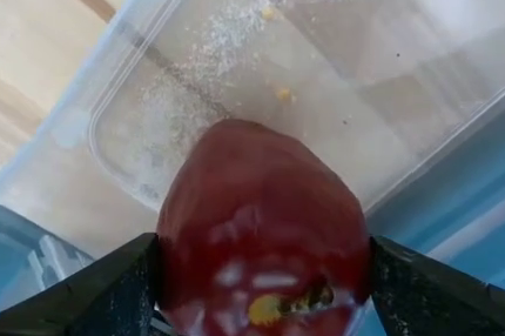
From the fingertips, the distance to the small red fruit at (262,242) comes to 26mm.
